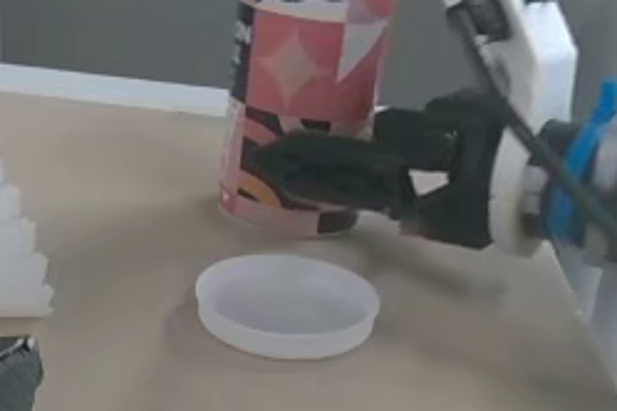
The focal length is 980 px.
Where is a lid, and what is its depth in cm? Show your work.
Pixel: (283, 300)
Edge pixels: (196, 307), (380, 307)
Apparent span = 380 - 196 = 184 px
Physical span ≈ 7.0 cm
Distance from the camera = focal length × physical span / apparent span = 980 × 7.0 / 184 = 37.3 cm
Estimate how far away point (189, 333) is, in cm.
35.8
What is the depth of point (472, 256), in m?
0.470
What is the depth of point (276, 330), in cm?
35.9
